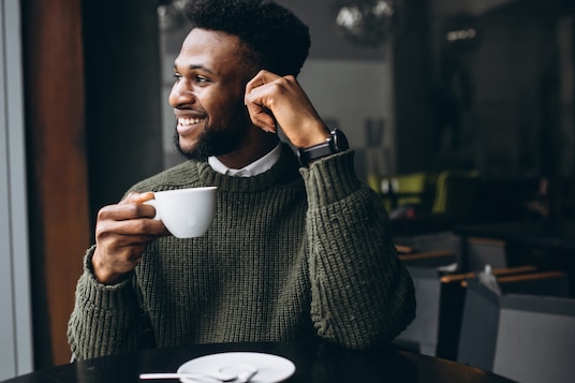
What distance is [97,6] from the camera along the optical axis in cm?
208

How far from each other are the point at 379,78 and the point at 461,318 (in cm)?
669

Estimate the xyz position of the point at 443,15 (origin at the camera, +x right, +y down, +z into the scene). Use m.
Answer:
(2.10, -2.36, 8.57)

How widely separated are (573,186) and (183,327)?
3.70 metres

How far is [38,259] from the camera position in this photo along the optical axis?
6.26 ft

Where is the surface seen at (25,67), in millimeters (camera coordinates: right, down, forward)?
(-768, -365, 1867)

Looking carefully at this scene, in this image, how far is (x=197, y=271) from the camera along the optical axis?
1219 mm

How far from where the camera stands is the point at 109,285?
3.45 feet

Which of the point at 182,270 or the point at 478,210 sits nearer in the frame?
the point at 182,270

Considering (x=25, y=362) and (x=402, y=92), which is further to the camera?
(x=402, y=92)

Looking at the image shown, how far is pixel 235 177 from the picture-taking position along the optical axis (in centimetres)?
128

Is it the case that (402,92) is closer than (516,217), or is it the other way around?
(516,217)

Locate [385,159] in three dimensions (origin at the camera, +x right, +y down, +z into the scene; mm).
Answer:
(1284, -421, 8367)

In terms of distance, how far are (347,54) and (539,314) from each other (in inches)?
272

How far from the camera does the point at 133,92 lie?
85.5 inches

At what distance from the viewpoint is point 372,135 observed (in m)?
8.32

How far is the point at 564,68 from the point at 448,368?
30.0 ft

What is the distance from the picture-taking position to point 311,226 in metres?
1.10

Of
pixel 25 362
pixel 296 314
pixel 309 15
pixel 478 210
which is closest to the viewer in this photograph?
pixel 296 314

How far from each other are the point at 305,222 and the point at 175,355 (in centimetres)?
42

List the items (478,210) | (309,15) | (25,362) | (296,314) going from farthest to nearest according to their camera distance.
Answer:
(309,15), (478,210), (25,362), (296,314)

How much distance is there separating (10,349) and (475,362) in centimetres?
133

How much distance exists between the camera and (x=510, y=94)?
893cm
